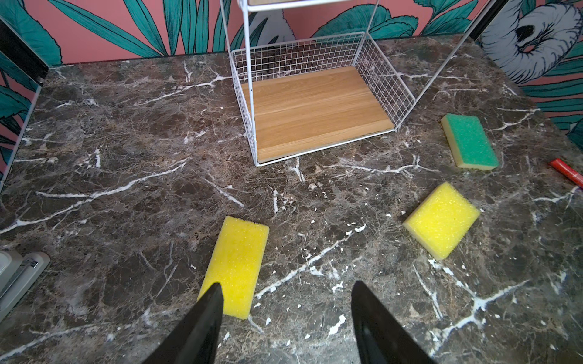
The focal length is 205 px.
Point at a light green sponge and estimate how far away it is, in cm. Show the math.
Position in the image: (469, 141)
Opposite edges: (456, 114), (479, 169)
Span in the image = √((479 - 456)² + (169 - 114)²) = 60 px
True span ≈ 11.9 cm
Depth = focal length × true span / span in the image = 205 × 11.9 / 60 = 40.7 cm
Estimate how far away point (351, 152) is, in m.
0.405
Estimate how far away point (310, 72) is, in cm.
48.2
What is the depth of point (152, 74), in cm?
46.0
